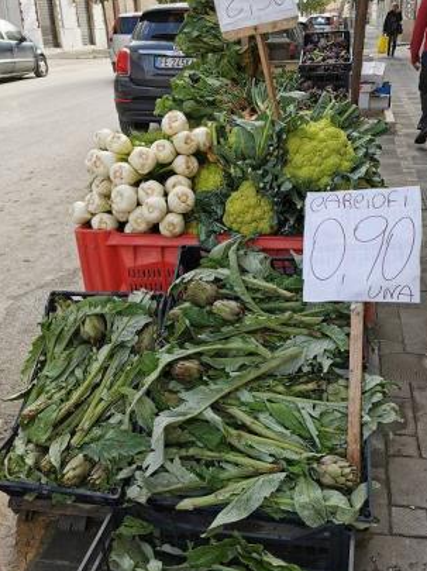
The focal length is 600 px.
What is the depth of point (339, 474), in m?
1.854
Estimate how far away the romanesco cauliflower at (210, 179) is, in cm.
307.2
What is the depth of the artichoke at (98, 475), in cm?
198.2
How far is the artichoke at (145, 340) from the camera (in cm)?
242.4
